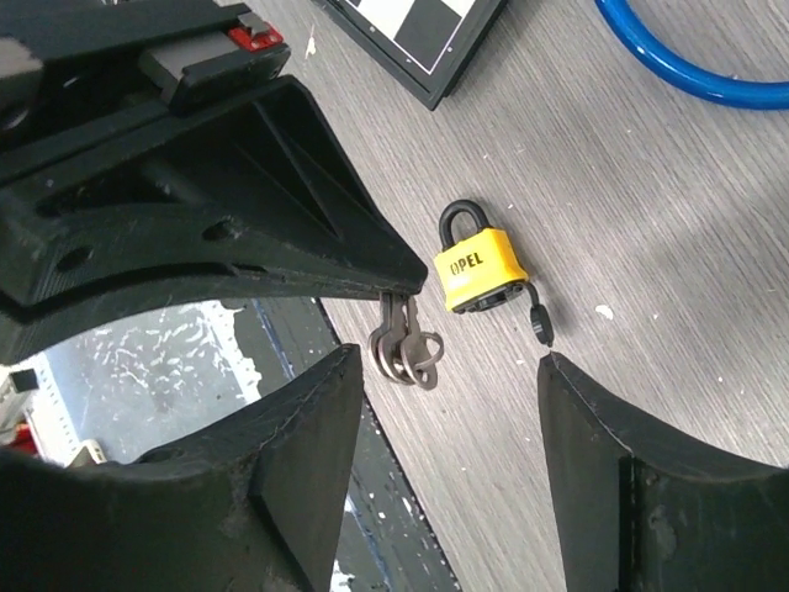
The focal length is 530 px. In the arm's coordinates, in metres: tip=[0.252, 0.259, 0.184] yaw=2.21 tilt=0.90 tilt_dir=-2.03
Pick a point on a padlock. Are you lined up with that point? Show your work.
Padlock: at (485, 276)
Where the gripper would land, going straight down: (609, 300)
Gap right in the picture: about -0.065 m
Gap up in the picture: about 0.012 m
Picture right, in the arm's axes = (cos(yaw), sin(yaw)) = (cos(2.21), sin(2.21)) = (-0.597, 0.803)
Picture up, in the arm's axes = (-sin(yaw), cos(yaw)) = (-0.803, -0.597)
Move = gap right * picture right + gap up * picture up = -0.065 * (-0.597, 0.803) + 0.012 * (-0.803, -0.597) = (0.029, -0.059) m
Goal = tip + move = (0.252, 0.259) + (0.029, -0.059) = (0.281, 0.200) m
Distance to move = sqrt(0.029^2 + (-0.059)^2) = 0.066 m
Lined up (within 0.02 m)? 0.066 >= 0.02, so no
